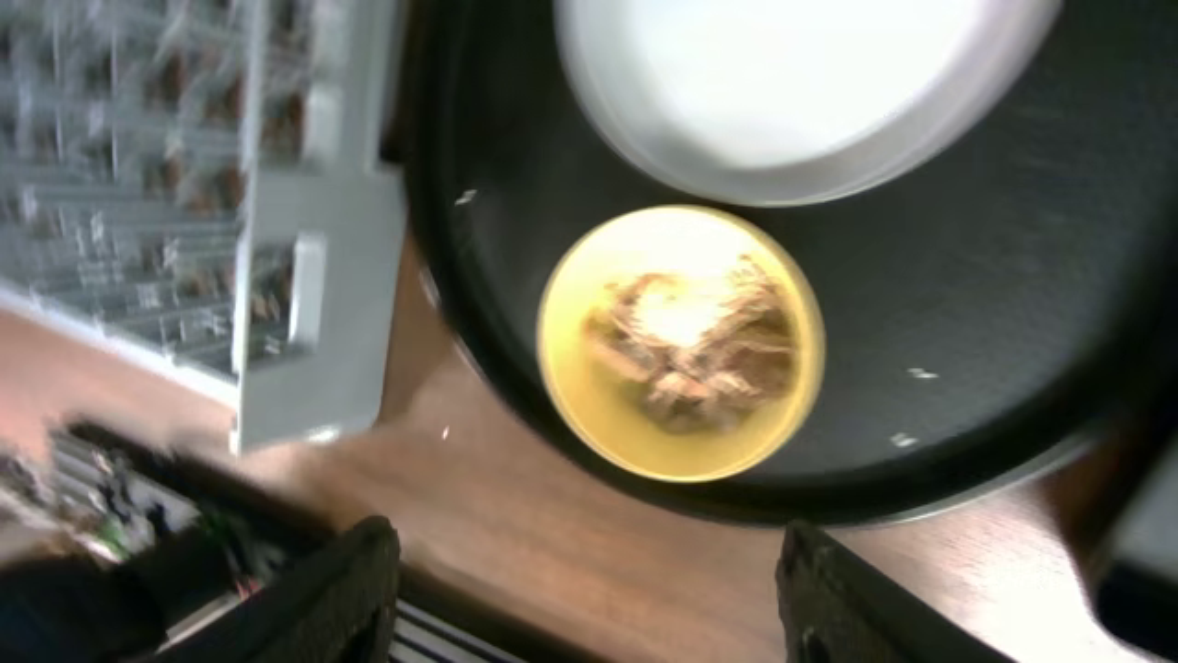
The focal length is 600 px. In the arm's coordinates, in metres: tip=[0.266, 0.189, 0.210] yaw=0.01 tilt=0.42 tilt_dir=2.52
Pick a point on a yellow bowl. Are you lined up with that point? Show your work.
Yellow bowl: at (681, 238)
Spot straight below the gripper: (728, 333)
Error right in the image ≈ -0.023 m
Error up in the image ≈ 0.042 m
Image right, in the arm's axes = (cos(yaw), sin(yaw)) = (cos(0.01), sin(0.01)) = (1.000, 0.010)
Image up, in the arm's axes = (-sin(yaw), cos(yaw)) = (-0.010, 1.000)
Move = error right × image right + error up × image up = -0.023 × (1.000, 0.010) + 0.042 × (-0.010, 1.000) = (-0.023, 0.042) m
New position = tip + move = (0.266, 0.189) + (-0.023, 0.042) = (0.243, 0.231) m
Length of the move = √((-0.023)² + 0.042²) = 0.048 m
Lined up (within 0.02 m)? 0.048 ≥ 0.02, so no
